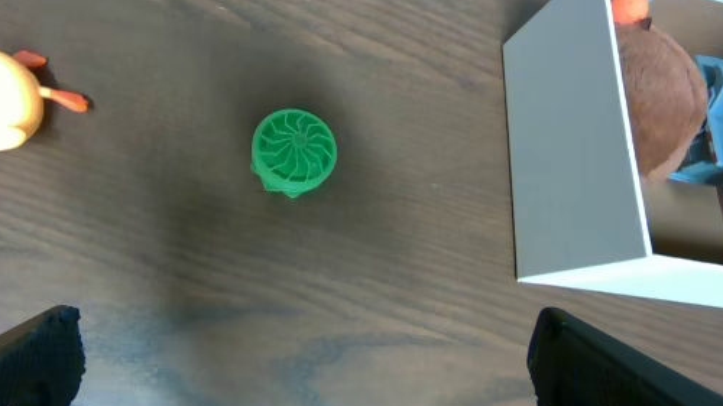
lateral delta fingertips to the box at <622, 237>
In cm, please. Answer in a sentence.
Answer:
Lining my fingers up with the box at <622, 237> takes a sideways move of 16cm right.
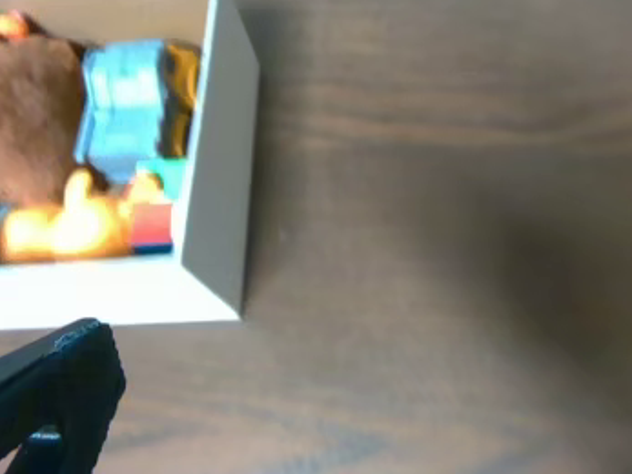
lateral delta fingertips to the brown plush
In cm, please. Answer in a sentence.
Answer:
Lining my fingers up with the brown plush takes a sideways move of 21cm left.
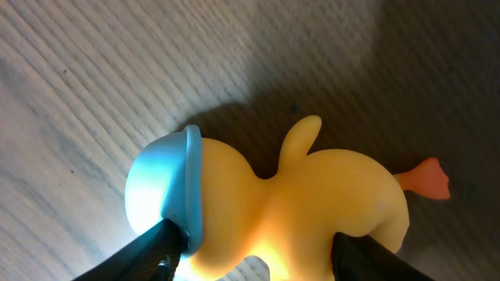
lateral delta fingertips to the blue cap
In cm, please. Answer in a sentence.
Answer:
Lining my fingers up with the blue cap takes a sideways move of 3cm left.
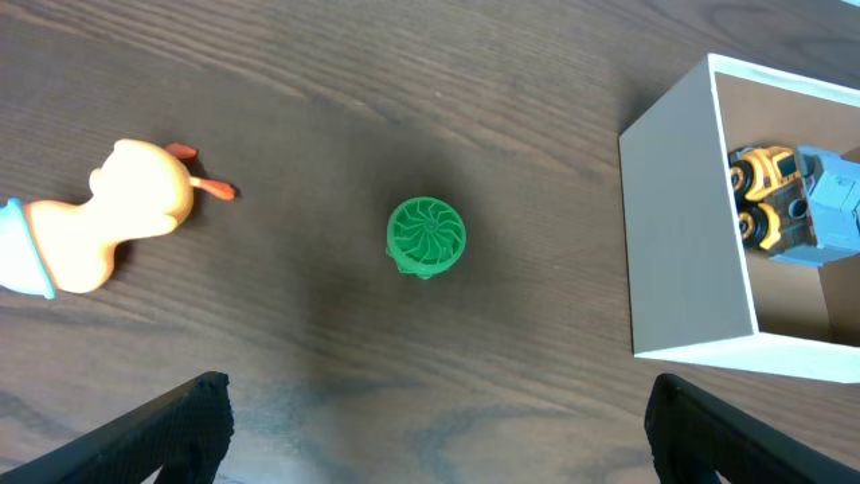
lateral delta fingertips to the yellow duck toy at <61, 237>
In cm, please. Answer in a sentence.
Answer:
Lining my fingers up with the yellow duck toy at <61, 237> takes a sideways move of 19cm left.
